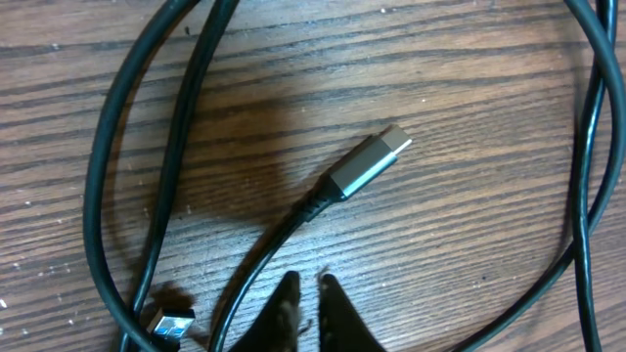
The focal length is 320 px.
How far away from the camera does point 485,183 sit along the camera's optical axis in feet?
0.401

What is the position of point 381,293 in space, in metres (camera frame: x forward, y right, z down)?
(0.129, 0.028, 0.047)

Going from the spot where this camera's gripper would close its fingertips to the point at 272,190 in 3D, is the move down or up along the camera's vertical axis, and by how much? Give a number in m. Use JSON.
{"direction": "up", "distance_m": 0.029}

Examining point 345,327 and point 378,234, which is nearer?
point 345,327

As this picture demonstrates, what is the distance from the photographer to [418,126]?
109 mm

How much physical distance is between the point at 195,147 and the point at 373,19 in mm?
67

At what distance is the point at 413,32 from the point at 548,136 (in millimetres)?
70

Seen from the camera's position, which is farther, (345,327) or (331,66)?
(331,66)

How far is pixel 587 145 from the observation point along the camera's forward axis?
121mm

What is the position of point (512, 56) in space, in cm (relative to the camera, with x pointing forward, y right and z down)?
(10.8, 6.8, -4.2)

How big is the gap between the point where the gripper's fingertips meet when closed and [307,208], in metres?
0.025

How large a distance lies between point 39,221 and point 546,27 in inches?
6.90

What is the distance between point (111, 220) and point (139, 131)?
3.0cm

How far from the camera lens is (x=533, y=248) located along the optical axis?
0.138 m

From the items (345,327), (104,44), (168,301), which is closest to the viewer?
(345,327)

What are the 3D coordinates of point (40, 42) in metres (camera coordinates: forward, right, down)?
(0.082, -0.071, -0.035)

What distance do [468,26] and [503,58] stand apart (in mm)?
18

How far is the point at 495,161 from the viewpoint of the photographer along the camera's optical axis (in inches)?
4.72

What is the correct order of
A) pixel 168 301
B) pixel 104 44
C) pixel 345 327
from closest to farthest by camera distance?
1. pixel 345 327
2. pixel 104 44
3. pixel 168 301

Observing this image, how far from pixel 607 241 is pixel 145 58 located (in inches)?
7.90

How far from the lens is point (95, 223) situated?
0.091 metres

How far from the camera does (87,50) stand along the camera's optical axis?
8.4 cm

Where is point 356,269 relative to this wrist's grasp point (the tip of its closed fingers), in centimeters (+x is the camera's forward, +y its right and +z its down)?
(2.7, 1.7, 0.2)

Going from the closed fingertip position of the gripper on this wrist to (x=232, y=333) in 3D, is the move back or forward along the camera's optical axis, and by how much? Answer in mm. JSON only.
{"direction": "forward", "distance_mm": 25}

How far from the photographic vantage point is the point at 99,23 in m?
0.083

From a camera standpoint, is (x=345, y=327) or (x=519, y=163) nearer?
(x=345, y=327)

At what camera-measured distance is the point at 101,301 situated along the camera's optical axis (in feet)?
0.349
